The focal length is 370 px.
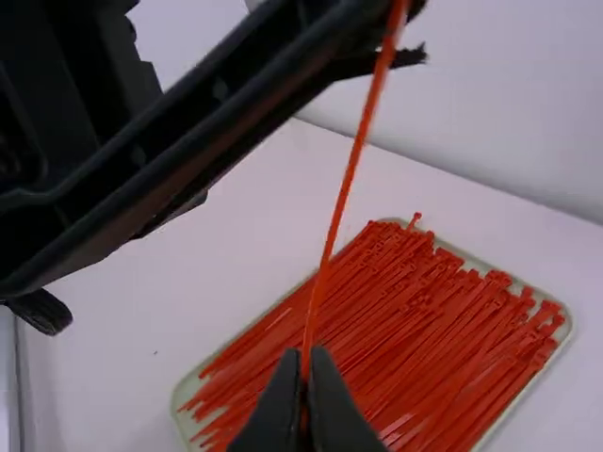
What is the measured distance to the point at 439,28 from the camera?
0.464 metres

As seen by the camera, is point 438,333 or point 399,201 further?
point 399,201

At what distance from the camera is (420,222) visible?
510 mm

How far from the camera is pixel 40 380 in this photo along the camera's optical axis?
50.4cm

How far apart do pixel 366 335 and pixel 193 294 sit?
0.872 feet

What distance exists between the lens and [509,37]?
40.4 cm

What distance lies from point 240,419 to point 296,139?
0.552 meters

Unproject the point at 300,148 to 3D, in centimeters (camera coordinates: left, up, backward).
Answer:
(0.5, 16.6, -74.8)

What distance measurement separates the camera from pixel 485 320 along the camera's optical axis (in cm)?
37.7

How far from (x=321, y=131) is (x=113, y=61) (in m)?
0.729

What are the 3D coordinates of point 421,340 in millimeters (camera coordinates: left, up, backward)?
(-123, -114, -381)

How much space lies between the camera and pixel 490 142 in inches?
19.77

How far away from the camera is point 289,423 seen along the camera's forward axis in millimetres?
59

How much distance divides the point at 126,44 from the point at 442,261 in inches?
17.01

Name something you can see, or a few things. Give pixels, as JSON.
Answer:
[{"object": "single red cable tie", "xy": [343, 198]}]

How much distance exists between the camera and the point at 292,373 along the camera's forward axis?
0.248 ft

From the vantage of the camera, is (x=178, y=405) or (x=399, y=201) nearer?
(x=178, y=405)

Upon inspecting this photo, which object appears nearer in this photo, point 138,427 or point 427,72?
point 138,427
